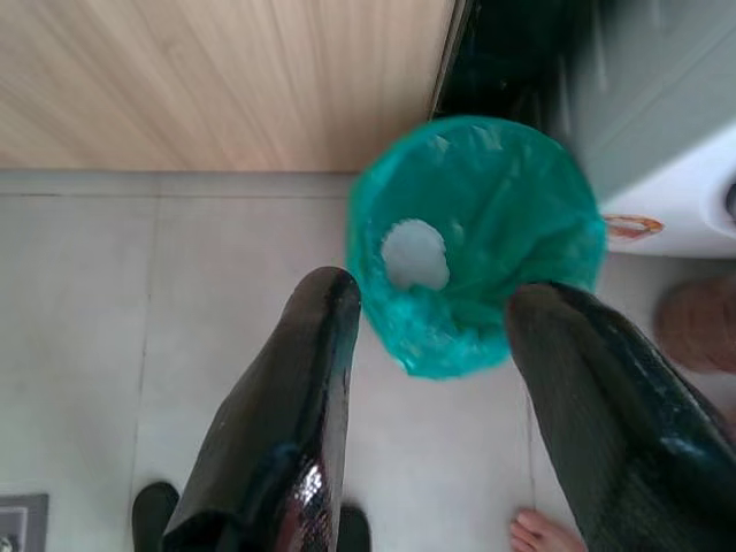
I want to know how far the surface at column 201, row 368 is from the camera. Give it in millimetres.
703 millimetres

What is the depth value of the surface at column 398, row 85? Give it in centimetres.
52.8 centimetres

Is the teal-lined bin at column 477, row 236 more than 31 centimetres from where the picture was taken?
yes

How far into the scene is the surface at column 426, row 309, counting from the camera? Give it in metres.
0.485 metres

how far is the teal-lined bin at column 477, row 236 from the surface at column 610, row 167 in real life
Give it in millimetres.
196 millimetres

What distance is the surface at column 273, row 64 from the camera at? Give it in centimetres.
49.1 centimetres

